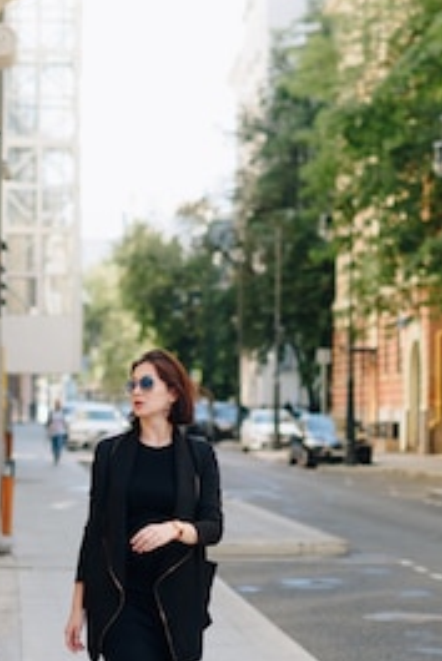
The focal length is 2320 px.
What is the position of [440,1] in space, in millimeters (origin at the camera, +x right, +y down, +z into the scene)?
(4646, -6965, 49703)

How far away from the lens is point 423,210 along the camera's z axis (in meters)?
52.7

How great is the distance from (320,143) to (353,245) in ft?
8.35

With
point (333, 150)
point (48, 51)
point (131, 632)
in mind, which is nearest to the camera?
point (131, 632)

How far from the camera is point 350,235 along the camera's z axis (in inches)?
2106

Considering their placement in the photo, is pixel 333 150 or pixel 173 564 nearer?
pixel 173 564

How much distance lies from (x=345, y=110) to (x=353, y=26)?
254 centimetres

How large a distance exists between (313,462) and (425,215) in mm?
10612

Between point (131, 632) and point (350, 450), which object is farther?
point (350, 450)

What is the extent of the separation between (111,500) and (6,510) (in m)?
16.7

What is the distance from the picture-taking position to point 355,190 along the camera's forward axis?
169 feet

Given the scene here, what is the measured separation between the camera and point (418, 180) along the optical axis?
5132 cm

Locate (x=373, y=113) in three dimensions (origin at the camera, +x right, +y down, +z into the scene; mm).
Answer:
(3220, -4590, 49547)

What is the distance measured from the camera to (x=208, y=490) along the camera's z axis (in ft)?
25.3

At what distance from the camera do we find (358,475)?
5412cm

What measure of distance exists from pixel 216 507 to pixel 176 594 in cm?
35

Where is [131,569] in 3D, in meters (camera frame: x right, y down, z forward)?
(-0.30, 0.79, 7.61)

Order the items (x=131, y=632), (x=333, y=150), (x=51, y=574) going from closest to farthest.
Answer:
(x=131, y=632) → (x=51, y=574) → (x=333, y=150)

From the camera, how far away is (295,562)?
23561mm

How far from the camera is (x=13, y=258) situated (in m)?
71.4

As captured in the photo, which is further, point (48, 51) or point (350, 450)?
point (48, 51)

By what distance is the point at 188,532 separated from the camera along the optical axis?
7492mm

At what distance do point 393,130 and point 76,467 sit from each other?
41.2 feet
